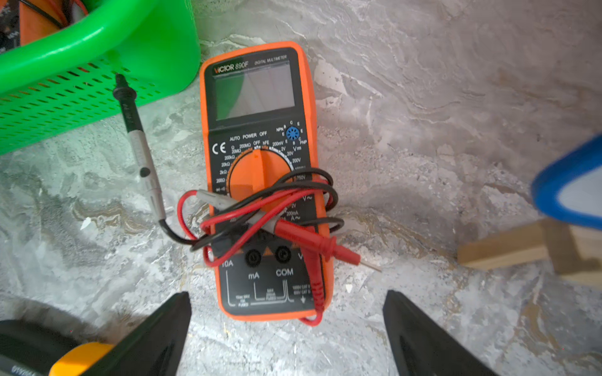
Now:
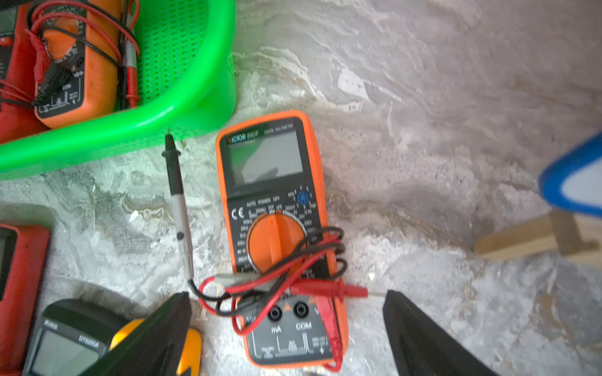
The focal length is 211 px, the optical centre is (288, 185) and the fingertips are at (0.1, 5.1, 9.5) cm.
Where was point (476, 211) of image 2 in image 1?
[460, 216]
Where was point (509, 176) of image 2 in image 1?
[494, 178]
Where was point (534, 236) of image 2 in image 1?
[523, 245]
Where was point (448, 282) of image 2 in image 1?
[431, 294]
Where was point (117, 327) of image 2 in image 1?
[61, 353]
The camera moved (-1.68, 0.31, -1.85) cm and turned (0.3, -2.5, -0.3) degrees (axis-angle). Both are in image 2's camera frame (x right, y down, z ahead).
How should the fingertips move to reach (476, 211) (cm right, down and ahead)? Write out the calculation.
In image 1: (460, 216)
Lens distortion: small
Corrected for the turn = (460, 216) rotated by (-0.3, 2.5, 0.3) degrees = (476, 219)
Shift in y = 219 - 211 = 8 px, too small to triangulate
Estimated depth ≈ 17.0 cm
Right of the camera = (x - centre x) * depth / focal length = (476 - 288) * 17.0 / 211 = 15.1 cm
Down from the camera = (y - centre y) * depth / focal length = (211 - 185) * 17.0 / 211 = 2.1 cm
From the fingertips = (right, down, depth) - fingertips = (15.1, 2.1, 17.0) - (0.1, 5.1, 9.5) = (15.0, -3.0, 7.5) cm
Between the fingers? no
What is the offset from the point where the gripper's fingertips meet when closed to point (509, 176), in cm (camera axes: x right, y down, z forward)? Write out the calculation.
In image 1: (494, 178)
Lens distortion: small
Corrected for the turn = (494, 178) rotated by (-0.3, 2.5, 0.3) degrees = (513, 180)
Shift in x = 513 - 509 = 4 px, too small to triangulate
Estimated depth ≈ 17.0 cm
Right of the camera = (x - centre x) * depth / focal length = (509 - 288) * 17.0 / 211 = 17.8 cm
Down from the camera = (y - centre y) * depth / focal length = (176 - 185) * 17.0 / 211 = -0.7 cm
From the fingertips = (right, down, depth) - fingertips = (17.8, -0.7, 17.0) - (0.1, 5.1, 9.5) = (17.7, -5.8, 7.5) cm
Between the fingers? no
